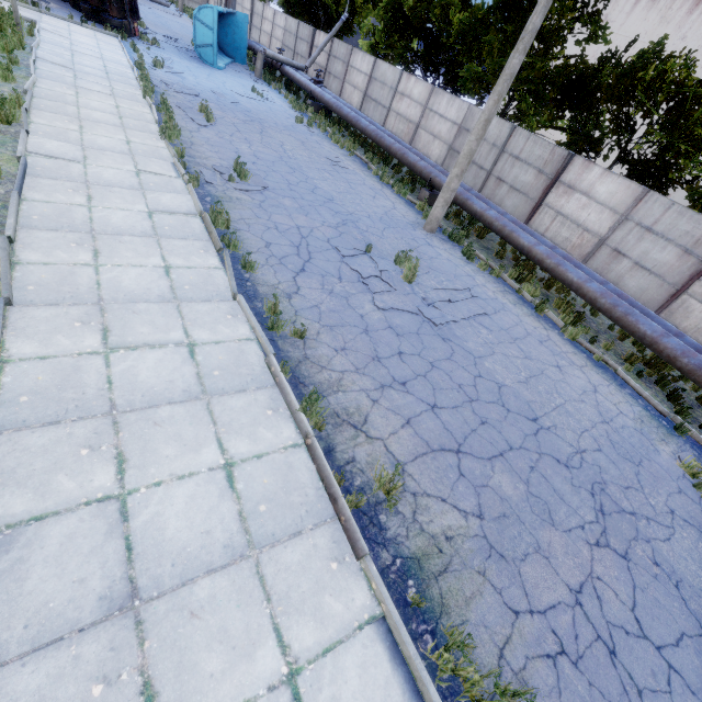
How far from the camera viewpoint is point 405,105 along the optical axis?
63.5ft

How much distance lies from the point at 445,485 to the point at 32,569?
14.4ft

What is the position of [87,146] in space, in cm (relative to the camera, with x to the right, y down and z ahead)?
(-636, -494, 847)

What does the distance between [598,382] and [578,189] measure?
825 centimetres

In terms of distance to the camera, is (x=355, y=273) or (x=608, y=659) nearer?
(x=608, y=659)

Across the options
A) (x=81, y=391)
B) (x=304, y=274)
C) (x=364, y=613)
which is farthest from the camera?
(x=304, y=274)

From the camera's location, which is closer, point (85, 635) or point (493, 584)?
point (85, 635)

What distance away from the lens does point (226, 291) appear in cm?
629

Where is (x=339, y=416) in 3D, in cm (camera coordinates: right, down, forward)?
(-17, 95, 510)

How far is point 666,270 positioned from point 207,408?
1396 centimetres

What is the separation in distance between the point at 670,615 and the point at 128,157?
1347 centimetres

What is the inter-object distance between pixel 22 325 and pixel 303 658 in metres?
4.97

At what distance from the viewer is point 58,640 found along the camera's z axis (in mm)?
2631

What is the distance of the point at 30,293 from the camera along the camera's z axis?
15.8 ft

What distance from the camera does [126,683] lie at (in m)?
2.59

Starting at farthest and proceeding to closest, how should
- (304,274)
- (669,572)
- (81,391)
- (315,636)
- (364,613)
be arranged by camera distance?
(304,274)
(669,572)
(81,391)
(364,613)
(315,636)

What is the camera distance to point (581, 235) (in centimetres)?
1295

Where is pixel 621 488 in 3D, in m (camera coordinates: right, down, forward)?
(4.66, 2.37, 6.05)

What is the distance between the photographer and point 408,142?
19422mm

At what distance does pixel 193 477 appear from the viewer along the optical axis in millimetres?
3797

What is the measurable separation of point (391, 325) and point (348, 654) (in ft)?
17.6

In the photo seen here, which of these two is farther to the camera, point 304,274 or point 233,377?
point 304,274

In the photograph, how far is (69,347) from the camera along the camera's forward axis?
4.42 meters
